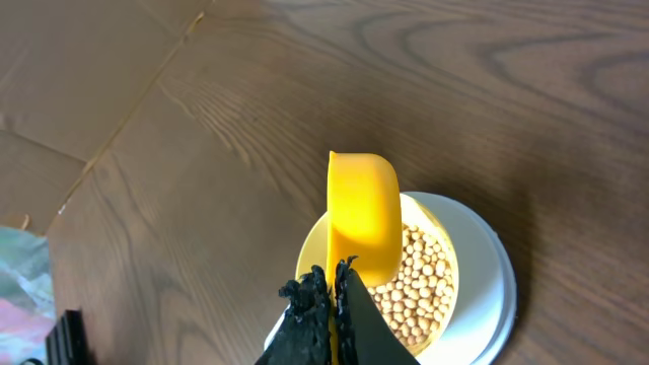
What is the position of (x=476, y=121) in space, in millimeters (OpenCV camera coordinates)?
(148, -57, 314)

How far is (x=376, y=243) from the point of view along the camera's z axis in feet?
0.420

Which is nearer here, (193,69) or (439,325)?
(439,325)

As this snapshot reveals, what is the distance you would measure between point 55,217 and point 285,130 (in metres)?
0.720

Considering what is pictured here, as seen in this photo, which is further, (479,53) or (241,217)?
(241,217)

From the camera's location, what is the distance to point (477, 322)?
215mm

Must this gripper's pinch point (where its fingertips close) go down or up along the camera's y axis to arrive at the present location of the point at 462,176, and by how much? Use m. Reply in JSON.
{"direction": "up", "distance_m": 0.038}

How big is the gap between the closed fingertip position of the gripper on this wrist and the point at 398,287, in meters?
0.164

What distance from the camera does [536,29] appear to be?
1.044 ft

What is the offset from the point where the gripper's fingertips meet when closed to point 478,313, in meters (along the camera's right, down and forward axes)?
(0.104, 0.054, 0.122)

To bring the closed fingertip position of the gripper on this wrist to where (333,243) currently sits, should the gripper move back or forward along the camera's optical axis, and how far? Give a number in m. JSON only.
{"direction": "forward", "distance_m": 0.031}

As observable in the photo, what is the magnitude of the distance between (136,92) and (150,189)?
1.086 ft

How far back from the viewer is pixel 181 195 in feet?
1.766

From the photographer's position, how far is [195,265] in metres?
0.449

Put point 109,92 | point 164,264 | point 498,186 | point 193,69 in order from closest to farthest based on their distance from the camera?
point 498,186 < point 164,264 < point 193,69 < point 109,92

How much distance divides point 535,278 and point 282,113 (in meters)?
0.366

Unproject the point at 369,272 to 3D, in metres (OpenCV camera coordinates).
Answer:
(0.019, 0.036, 0.130)

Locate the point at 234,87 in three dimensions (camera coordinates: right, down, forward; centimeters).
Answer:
(-15.4, -16.5, 58.4)

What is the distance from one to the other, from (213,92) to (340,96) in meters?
0.301

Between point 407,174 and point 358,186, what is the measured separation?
0.689 ft

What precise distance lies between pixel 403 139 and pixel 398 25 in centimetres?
17.4

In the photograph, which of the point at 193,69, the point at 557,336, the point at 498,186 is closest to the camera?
the point at 557,336

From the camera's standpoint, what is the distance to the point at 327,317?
0.238ft

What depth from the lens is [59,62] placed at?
0.685 meters

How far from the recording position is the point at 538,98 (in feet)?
0.951

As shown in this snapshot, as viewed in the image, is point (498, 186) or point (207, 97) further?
point (207, 97)

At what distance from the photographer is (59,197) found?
2.613ft
